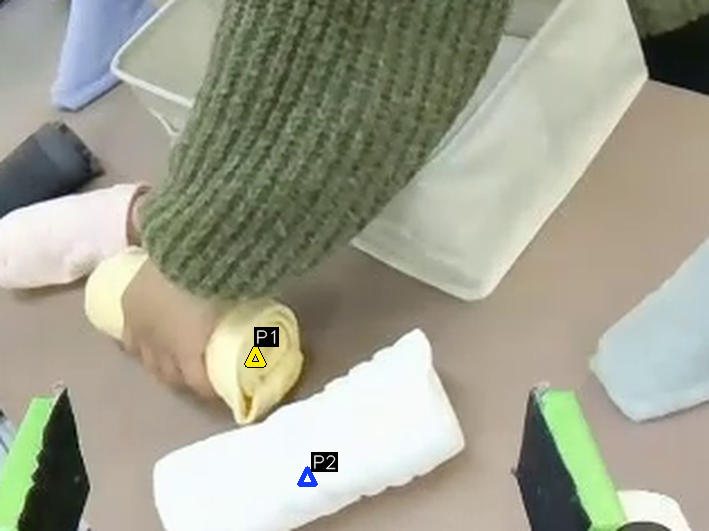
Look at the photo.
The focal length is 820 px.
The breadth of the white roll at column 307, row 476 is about 8 cm.
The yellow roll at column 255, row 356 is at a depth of 59 cm.
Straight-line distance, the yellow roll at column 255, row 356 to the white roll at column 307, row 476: 11 cm.
